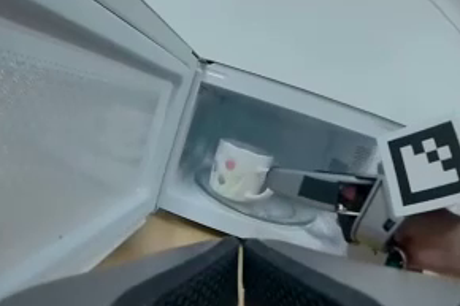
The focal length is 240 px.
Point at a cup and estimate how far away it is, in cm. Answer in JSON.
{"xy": [238, 170], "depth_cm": 38.0}
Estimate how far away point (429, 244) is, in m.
0.15
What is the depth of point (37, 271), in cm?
12.5
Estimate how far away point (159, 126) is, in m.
0.29
